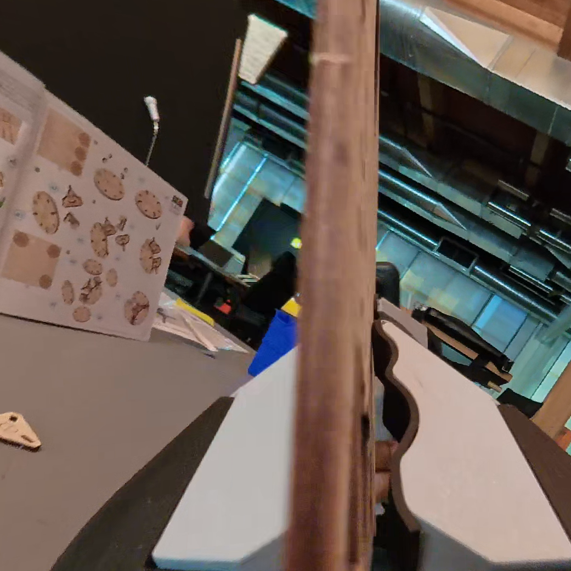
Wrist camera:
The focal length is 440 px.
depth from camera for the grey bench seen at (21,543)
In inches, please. 6.9in
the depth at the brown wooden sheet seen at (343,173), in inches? 2.1in
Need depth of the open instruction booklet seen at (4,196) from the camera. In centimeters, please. 38.0cm
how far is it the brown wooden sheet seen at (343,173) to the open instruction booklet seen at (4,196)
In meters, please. 0.384m
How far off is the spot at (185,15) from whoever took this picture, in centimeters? 55.9cm
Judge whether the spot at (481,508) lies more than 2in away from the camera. yes
